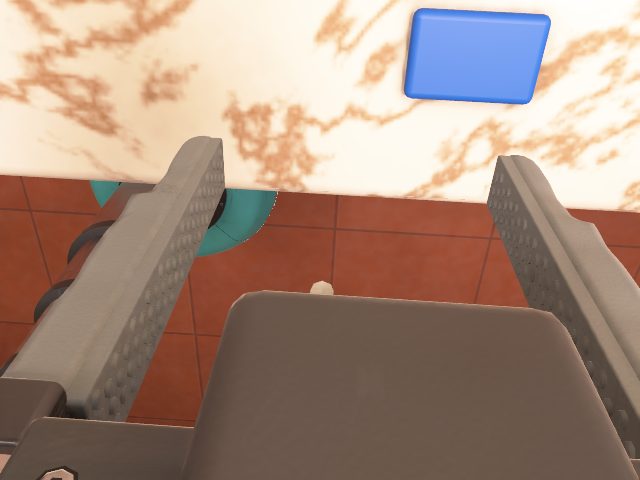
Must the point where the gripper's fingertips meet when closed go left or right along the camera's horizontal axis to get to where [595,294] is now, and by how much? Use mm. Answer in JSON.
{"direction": "right", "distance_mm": 41}

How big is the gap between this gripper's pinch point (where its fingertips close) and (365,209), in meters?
1.294

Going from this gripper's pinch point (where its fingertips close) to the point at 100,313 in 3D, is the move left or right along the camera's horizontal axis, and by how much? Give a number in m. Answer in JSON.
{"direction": "left", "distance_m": 0.049}

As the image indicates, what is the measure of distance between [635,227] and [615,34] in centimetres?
125.4

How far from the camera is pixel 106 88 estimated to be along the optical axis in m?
0.403

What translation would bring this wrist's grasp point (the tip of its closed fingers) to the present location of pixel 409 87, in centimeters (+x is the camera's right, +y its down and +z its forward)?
(5.1, -8.5, 21.3)

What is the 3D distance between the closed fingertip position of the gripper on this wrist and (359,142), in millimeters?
255

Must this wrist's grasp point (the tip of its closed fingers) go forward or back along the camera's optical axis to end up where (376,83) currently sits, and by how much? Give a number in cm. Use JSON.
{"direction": "forward", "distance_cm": 22.4}

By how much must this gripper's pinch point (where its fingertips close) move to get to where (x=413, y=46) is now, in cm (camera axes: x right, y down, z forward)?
(5.1, -10.8, 19.9)

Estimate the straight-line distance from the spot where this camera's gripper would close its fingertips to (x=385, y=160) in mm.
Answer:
262

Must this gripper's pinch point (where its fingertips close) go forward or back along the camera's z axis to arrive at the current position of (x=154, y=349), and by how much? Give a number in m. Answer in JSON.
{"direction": "back", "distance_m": 0.056}

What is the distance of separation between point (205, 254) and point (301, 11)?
0.766 meters

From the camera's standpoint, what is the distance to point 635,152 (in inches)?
16.12

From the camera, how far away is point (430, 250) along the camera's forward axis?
59.64 inches

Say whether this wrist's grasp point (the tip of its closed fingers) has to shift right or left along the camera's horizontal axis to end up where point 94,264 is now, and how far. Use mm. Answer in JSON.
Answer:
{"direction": "left", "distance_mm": 55}

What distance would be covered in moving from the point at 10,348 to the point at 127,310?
2002 millimetres

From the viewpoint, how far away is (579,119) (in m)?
0.398

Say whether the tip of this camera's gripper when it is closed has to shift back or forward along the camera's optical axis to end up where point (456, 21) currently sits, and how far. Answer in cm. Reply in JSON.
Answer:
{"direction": "forward", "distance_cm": 18.8}

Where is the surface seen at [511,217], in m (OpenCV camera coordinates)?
(0.050, -0.006, 0.144)

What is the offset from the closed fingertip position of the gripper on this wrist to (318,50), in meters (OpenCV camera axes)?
(-0.012, -0.111, 0.214)
